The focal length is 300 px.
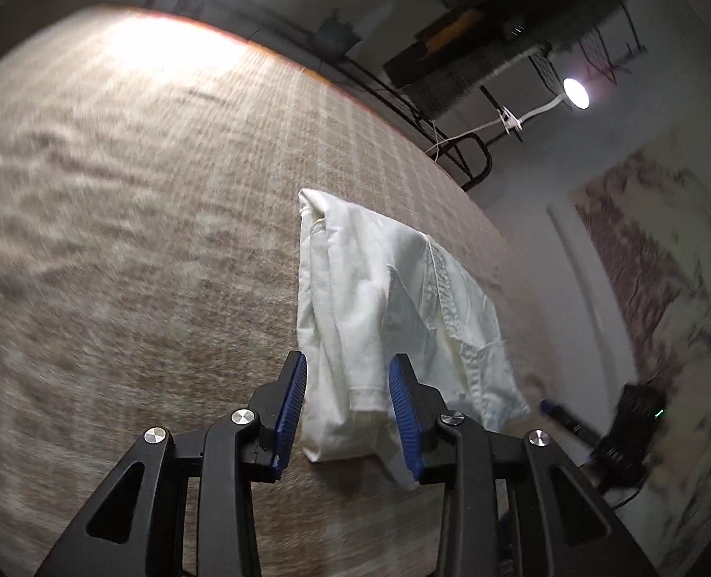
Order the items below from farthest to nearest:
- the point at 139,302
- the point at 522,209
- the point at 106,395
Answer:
the point at 522,209 → the point at 139,302 → the point at 106,395

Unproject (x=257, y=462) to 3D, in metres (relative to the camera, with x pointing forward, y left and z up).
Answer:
(0.062, 0.024, -0.044)

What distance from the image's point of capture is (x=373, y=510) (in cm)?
18.3

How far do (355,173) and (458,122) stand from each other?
149.6 cm

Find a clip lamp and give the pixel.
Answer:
(575, 93)

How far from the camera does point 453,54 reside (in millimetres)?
704

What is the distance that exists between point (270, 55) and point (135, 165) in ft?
0.95

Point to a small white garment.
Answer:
[384,309]

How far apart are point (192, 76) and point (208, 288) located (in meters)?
0.24

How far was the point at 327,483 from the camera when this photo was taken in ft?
0.56

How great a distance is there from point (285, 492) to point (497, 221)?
1.62 metres

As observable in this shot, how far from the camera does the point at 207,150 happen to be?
200 millimetres

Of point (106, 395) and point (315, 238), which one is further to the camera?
point (315, 238)

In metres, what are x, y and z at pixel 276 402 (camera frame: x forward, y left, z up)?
(0.082, 0.024, -0.035)

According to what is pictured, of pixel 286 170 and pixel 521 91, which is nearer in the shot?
pixel 286 170

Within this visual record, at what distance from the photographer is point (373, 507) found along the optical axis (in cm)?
18.3

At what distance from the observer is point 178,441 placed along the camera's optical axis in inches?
2.49

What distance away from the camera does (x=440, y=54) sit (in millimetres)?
722

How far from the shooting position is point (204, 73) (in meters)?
0.23
